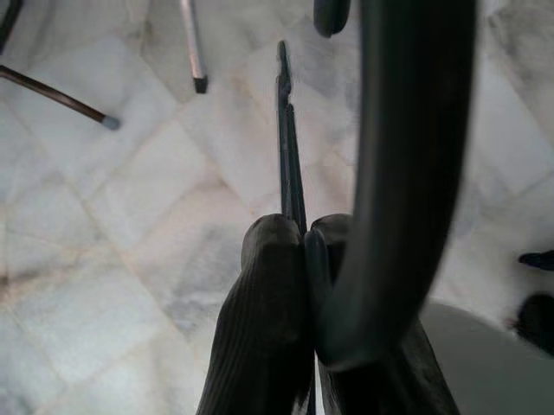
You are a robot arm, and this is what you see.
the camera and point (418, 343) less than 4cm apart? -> no
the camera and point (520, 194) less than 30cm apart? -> no
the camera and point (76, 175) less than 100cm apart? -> yes
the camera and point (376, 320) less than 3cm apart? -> no
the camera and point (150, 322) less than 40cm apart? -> no
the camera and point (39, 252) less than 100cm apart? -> yes
